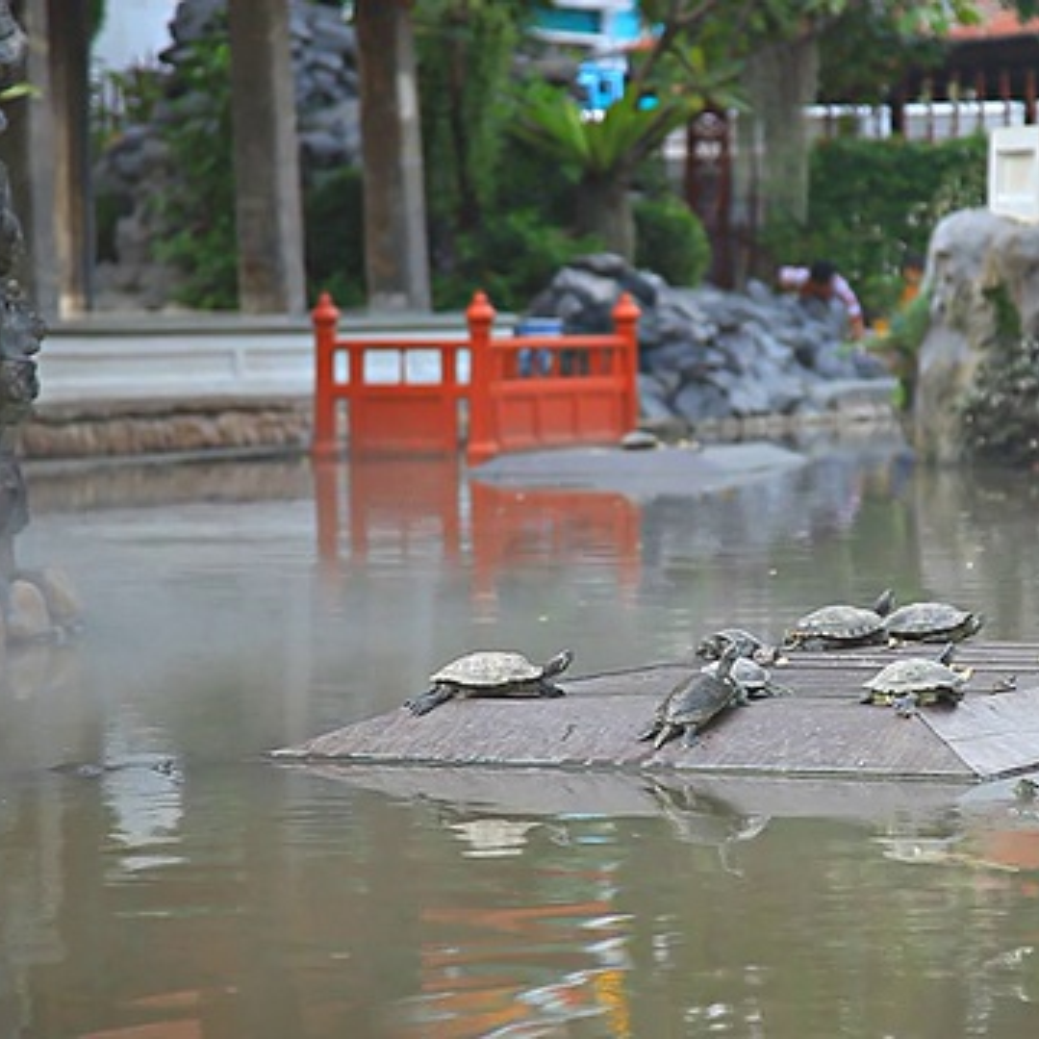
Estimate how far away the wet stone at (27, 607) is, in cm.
1384.4
